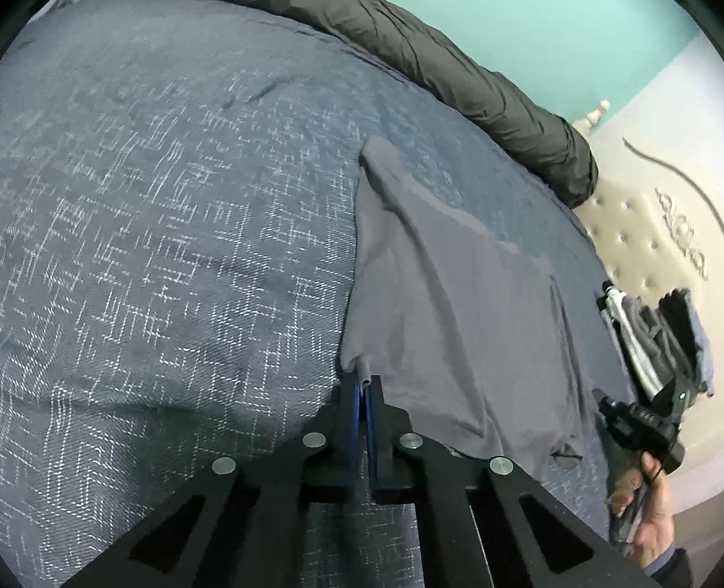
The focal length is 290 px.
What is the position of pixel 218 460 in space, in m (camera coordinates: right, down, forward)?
(-0.039, 0.045, 0.062)

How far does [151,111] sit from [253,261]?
0.14m

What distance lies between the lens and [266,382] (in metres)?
0.12

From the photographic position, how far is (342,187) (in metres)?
0.20

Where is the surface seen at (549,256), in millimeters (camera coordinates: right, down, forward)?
(355, -73, 467)

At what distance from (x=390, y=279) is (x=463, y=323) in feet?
0.21

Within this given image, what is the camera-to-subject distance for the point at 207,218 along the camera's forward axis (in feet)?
0.42

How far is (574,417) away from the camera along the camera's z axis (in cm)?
24.2

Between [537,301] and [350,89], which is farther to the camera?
[350,89]

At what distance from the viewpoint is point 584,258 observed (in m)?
0.69

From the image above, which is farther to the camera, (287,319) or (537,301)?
(537,301)

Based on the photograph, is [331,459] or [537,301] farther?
[537,301]

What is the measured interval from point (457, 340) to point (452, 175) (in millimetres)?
266

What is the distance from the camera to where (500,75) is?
0.78 m

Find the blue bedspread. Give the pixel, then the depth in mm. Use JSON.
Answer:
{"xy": [169, 218], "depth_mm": 116}

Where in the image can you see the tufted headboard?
(644, 237)

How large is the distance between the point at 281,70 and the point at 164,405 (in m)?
0.36

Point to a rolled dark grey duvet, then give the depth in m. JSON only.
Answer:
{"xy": [454, 71], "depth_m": 0.641}

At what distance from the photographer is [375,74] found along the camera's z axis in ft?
1.65

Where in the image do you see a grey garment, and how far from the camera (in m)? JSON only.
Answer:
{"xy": [454, 313], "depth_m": 0.191}

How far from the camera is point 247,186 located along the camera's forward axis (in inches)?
5.93
